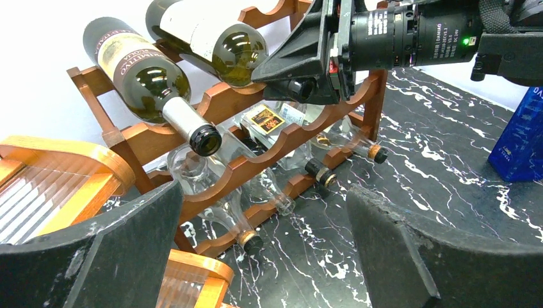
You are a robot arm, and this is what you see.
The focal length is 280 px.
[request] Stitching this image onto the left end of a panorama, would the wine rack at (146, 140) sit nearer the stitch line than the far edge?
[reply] no
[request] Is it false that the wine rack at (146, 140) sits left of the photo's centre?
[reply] no
